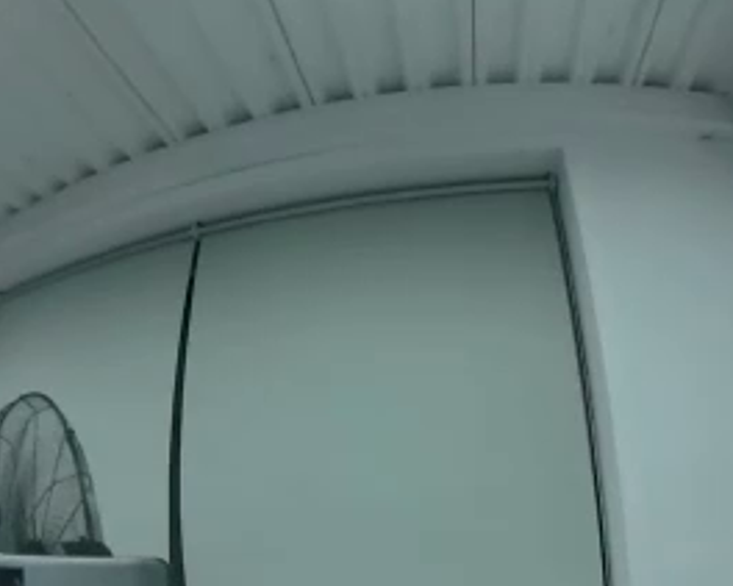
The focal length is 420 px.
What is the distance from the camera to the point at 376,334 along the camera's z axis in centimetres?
173.6

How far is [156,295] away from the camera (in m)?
2.194

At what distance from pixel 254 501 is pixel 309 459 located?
293 millimetres

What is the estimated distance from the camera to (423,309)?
173.3 centimetres

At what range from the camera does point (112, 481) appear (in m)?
1.796

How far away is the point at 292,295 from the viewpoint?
6.362ft

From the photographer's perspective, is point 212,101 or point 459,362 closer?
point 459,362

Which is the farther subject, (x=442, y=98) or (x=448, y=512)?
(x=442, y=98)

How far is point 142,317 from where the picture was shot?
215.9 cm

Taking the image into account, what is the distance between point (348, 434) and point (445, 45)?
5.337ft

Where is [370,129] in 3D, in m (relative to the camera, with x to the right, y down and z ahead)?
(0.003, -0.720, 1.912)

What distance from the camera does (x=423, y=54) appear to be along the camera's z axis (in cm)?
176.8

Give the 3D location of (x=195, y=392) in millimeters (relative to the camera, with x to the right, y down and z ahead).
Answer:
(-778, 413, 1858)

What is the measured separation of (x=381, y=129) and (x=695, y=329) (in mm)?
1509

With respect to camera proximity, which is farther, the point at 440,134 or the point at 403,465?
the point at 440,134

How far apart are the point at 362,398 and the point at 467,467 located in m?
0.497

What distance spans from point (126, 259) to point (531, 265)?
2.149 meters

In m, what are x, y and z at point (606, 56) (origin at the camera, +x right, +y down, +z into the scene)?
(0.948, -1.081, 1.611)

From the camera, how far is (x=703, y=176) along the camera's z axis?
1.506m

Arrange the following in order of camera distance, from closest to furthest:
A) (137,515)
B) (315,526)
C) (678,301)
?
1. (678,301)
2. (315,526)
3. (137,515)

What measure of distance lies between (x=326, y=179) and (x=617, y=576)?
2013mm

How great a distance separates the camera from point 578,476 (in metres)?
1.258

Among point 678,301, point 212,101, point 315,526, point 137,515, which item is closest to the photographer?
point 678,301
